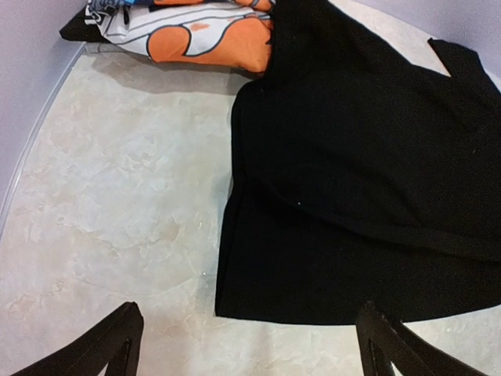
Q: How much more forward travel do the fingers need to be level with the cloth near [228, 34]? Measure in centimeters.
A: Still 19.5 centimeters.
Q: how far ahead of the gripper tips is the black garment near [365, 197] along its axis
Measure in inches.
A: The black garment near [365, 197]: 6.1 inches.
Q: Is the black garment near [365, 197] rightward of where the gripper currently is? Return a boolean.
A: True
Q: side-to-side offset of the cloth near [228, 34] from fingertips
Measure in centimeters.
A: About 1.9 centimeters to the left, I think.
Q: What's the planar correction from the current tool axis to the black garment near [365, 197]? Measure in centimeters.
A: Move the gripper 11.5 centimeters to the right and 2.9 centimeters down.
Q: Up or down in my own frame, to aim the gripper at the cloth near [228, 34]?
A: To aim directly at the cloth near [228, 34], the end effector must shift, in its own frame, up.
